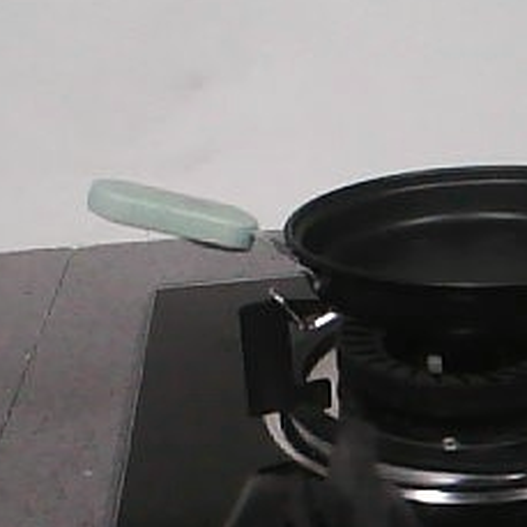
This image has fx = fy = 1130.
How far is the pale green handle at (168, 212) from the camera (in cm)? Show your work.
True size: about 6.4 cm
Edges: (88, 194), (257, 232)
Apparent size = sqrt((257 - 88)^2 + (232 - 194)^2) = 173 px
Distance = focal length * true size / apparent size = 1130 * 6.4 / 173 = 41.8 cm
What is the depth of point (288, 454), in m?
0.478
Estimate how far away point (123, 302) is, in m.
0.650
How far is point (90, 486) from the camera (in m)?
0.465
